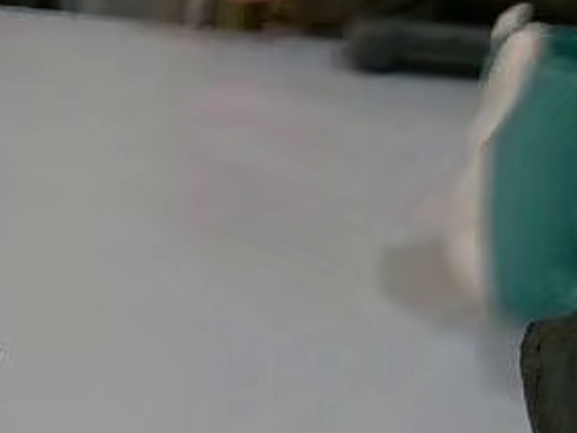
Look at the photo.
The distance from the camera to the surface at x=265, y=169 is 0.436 m.
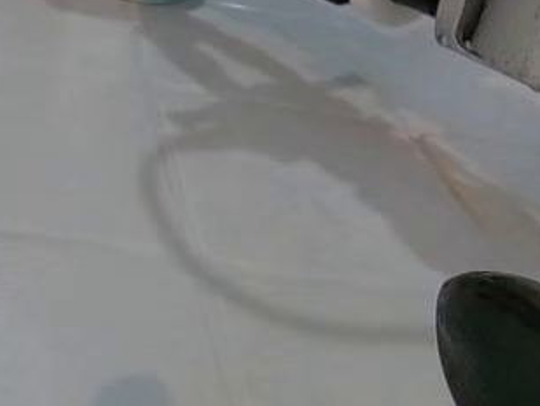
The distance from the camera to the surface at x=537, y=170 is 0.316 m.
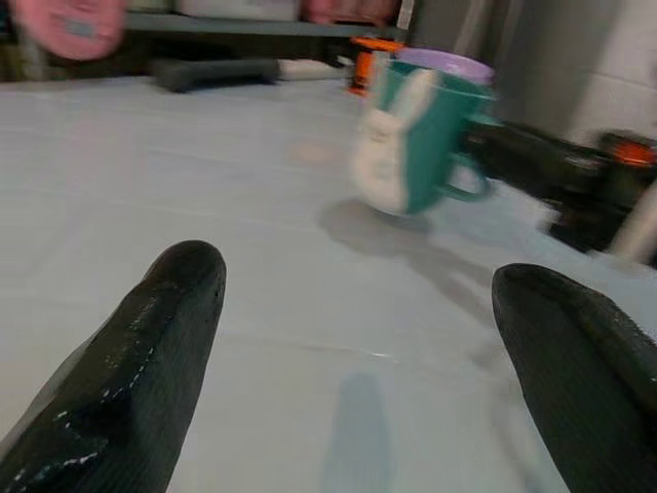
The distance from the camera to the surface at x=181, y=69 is 0.564 m.
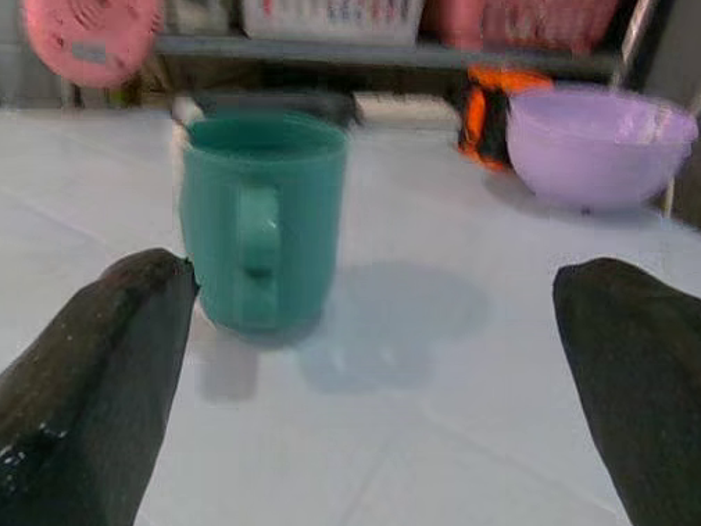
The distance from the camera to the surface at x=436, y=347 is 0.294 m.
